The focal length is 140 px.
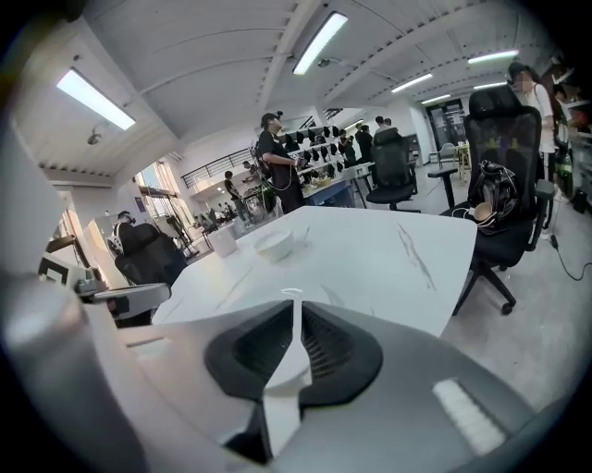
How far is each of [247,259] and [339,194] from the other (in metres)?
1.974

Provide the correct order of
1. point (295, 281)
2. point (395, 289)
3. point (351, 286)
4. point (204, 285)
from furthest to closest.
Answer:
point (204, 285)
point (295, 281)
point (351, 286)
point (395, 289)

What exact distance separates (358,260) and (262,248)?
8.56 inches

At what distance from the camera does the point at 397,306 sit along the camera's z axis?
12.0 cm

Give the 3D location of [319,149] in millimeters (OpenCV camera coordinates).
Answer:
(452, -1849, 2791)

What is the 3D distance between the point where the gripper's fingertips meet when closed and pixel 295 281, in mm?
123

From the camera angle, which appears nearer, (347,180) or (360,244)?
(360,244)

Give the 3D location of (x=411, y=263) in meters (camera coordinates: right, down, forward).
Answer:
(0.153, 0.042, 0.158)

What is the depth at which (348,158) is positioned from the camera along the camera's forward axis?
312.8cm

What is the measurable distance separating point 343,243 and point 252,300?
0.202 metres

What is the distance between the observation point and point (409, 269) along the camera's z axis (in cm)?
15.3

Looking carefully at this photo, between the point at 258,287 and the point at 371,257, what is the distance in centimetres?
20.5

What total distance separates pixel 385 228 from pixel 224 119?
147.26 inches

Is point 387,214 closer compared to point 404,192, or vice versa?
point 387,214

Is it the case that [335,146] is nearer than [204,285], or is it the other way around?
[204,285]

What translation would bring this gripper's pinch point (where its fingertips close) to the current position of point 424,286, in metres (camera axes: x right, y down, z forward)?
(0.149, 0.008, 0.015)

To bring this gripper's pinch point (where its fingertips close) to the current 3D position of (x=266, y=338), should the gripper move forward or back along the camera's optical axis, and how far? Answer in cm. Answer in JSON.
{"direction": "back", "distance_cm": 3.2}

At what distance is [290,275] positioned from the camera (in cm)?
24.6

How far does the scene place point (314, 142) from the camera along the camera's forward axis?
287.6 centimetres

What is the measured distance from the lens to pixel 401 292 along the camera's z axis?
13.1 cm

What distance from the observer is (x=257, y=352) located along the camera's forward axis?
69 mm

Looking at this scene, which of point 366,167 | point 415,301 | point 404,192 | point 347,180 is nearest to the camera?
point 415,301

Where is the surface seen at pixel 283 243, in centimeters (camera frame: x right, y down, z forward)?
(-3.3, 2.2, 29.2)

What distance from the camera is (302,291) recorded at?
0.646ft

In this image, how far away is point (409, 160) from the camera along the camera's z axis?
4.199 feet

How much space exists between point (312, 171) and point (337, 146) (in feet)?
3.518

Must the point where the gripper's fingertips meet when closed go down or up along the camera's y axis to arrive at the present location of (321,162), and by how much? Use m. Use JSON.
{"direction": "up", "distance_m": 1.636}
